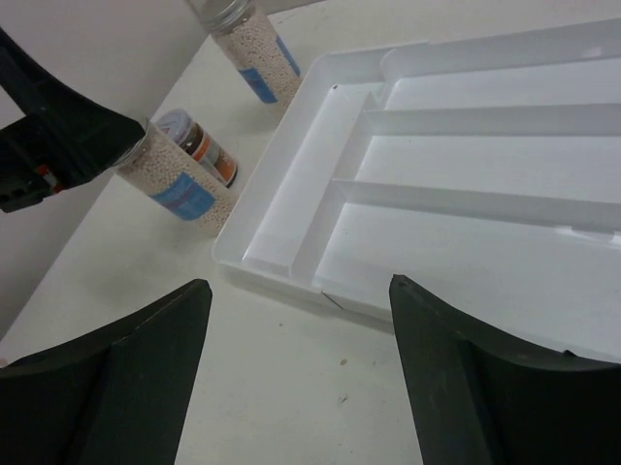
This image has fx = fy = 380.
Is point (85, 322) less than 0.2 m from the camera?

No

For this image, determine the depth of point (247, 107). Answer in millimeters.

Around 542 mm.

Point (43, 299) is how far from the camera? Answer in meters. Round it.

Depth: 0.56 m.

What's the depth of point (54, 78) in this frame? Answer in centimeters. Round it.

24 cm from the camera.

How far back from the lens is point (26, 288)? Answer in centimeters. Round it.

Somewhere near 63 cm.

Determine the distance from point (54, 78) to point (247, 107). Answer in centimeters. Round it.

roughly 32 cm

